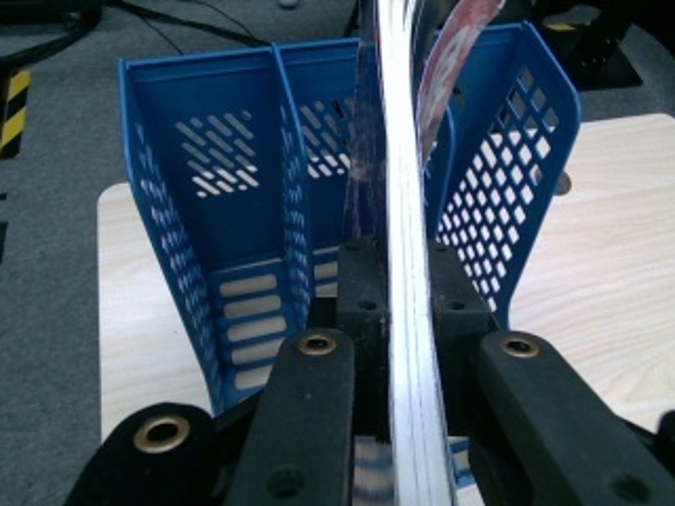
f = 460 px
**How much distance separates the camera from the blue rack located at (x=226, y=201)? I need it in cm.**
It's 38.7 centimetres away.

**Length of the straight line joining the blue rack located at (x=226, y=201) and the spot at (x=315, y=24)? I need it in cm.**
About 149.1 centimetres, straight-line.

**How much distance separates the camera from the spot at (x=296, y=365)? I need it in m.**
Close to 0.070 metres.

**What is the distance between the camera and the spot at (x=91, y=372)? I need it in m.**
1.037 metres, roughly.

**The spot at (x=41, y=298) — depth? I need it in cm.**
Its depth is about 110.6 centimetres.

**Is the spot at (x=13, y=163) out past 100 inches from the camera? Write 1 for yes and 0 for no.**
0

